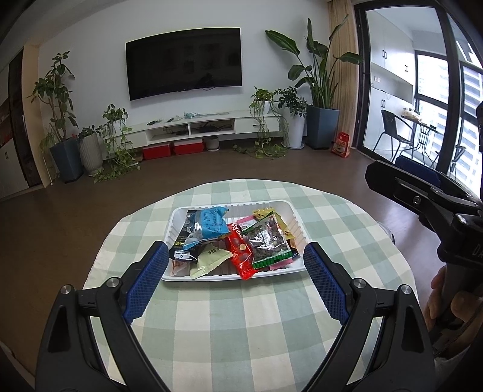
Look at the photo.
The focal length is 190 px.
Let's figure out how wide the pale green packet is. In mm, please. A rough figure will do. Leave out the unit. 35
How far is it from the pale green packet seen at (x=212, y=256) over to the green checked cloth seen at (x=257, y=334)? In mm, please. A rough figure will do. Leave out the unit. 144
